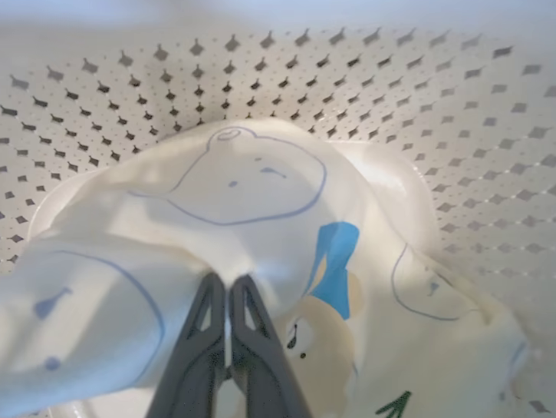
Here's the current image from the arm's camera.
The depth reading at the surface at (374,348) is 16.5 centimeters.
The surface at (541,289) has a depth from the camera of 16.7 centimeters.
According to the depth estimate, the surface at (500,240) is 18.2 centimeters from the camera.
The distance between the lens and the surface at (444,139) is 19.0 centimeters.
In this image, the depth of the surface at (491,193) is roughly 18.1 centimeters.
